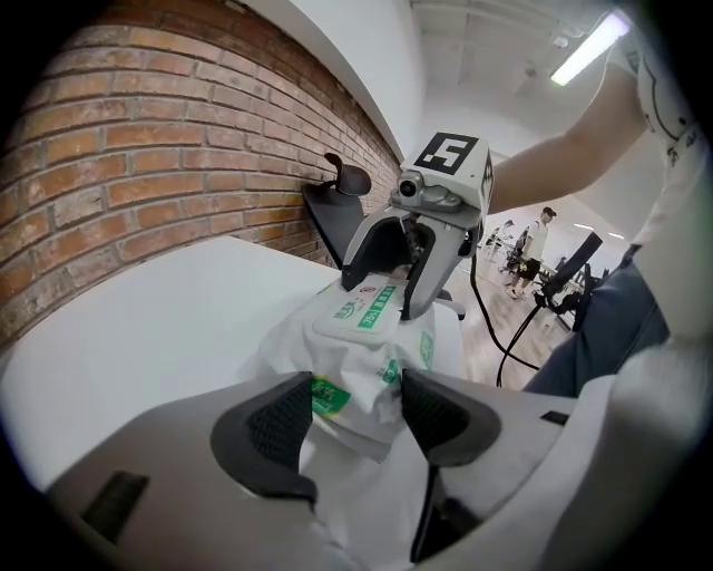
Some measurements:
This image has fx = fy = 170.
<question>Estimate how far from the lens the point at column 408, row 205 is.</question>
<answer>17.2 cm</answer>
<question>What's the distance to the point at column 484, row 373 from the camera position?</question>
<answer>92.9 cm</answer>
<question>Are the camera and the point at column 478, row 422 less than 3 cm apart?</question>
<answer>no</answer>
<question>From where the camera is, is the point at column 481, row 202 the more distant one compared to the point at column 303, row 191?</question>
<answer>no</answer>
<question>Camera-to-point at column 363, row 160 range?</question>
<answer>106.5 cm</answer>
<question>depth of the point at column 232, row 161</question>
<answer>34.3 cm</answer>
